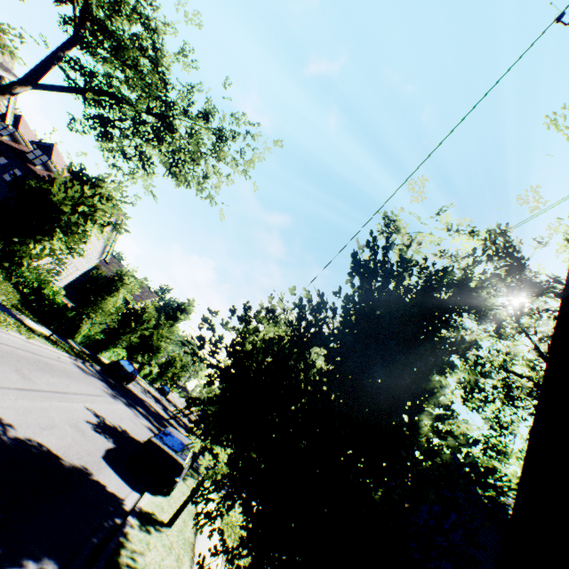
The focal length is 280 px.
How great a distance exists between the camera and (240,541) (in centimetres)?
301

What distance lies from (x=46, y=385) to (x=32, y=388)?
1.38 metres

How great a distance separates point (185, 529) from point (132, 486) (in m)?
2.12

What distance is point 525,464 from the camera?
129 centimetres

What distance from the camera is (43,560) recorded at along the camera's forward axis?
4.25m

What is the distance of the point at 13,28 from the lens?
6414mm

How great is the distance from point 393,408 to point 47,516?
20.9 feet

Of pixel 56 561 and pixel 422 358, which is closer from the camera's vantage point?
pixel 422 358

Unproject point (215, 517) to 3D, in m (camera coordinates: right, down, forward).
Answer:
(-0.77, 2.59, 3.16)

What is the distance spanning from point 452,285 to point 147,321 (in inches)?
1015

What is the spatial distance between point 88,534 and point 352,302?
6.82 m

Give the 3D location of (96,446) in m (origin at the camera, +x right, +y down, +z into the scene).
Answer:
(-6.15, 5.31, 9.31)

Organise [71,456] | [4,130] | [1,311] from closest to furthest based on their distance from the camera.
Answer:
[71,456] < [1,311] < [4,130]

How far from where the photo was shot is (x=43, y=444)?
6.89m

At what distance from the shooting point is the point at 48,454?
6.72m

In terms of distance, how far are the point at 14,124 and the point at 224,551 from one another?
44913mm

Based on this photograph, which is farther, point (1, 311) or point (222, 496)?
point (1, 311)

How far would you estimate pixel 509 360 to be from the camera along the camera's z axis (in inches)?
377

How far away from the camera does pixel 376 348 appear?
3.35 m

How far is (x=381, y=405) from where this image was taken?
3.35m

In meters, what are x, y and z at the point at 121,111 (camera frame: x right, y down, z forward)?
(-7.47, -7.92, 13.03)

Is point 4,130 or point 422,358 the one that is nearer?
point 422,358

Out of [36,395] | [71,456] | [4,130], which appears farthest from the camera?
[4,130]
